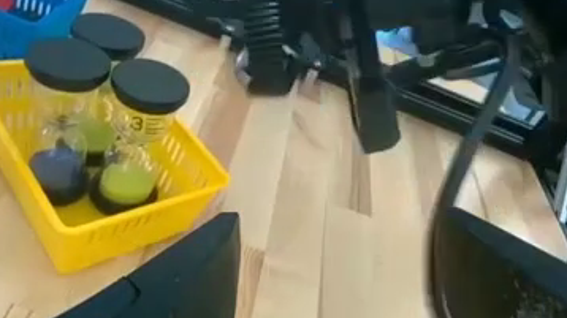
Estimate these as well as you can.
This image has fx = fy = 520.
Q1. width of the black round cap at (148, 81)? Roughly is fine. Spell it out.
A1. forty-five millimetres

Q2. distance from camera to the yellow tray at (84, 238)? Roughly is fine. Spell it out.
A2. two hundred seventy-four millimetres

